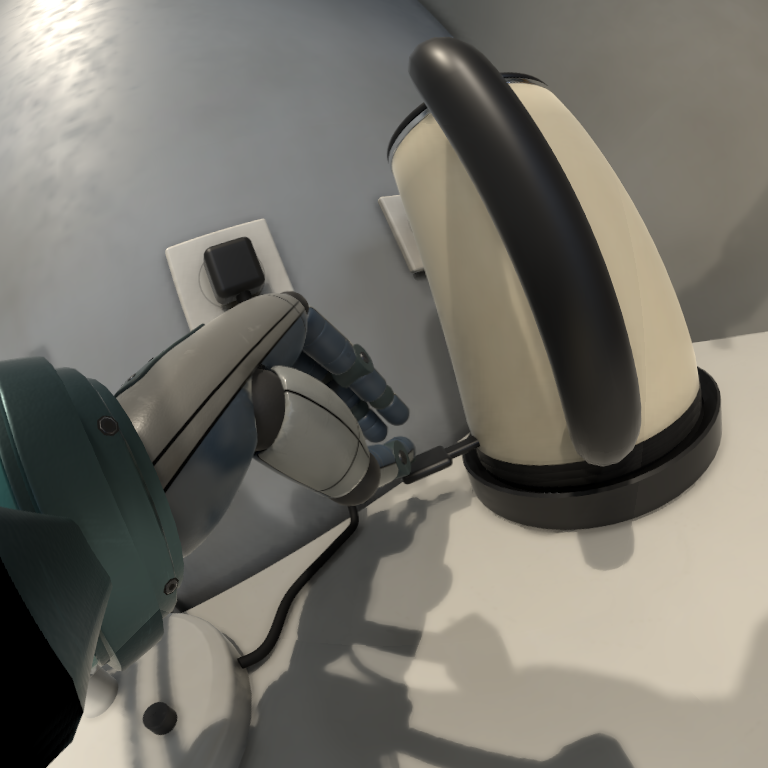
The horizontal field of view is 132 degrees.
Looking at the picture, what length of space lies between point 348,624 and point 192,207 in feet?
0.98

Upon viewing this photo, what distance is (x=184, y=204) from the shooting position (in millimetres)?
206

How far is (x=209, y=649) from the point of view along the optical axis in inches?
4.25

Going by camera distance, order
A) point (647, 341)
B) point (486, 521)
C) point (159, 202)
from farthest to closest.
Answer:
point (159, 202)
point (486, 521)
point (647, 341)

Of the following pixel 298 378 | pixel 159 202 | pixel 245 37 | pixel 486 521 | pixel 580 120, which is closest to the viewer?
pixel 298 378

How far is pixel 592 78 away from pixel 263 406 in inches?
27.27

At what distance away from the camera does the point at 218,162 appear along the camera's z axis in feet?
0.72

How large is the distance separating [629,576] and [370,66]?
0.57 meters

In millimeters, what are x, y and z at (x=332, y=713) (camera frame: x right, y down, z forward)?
(-19, 123, 80)

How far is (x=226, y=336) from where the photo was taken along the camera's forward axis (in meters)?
0.08

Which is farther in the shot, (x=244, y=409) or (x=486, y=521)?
(x=486, y=521)

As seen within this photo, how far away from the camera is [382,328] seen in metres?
0.29

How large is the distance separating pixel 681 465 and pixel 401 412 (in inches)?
5.58

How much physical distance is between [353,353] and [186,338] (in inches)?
3.10

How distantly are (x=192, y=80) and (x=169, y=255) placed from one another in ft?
0.74

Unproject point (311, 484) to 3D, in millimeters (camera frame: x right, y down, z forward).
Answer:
(-22, 30, 95)

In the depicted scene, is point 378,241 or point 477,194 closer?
point 477,194

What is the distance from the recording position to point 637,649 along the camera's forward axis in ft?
0.19

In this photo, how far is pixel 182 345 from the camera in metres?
0.07

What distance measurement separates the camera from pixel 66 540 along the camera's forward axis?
0.02m

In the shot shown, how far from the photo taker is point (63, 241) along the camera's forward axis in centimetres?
15.4

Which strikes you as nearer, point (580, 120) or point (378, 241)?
point (378, 241)

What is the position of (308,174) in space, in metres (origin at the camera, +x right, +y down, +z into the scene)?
(-0.070, -0.194, 0.261)
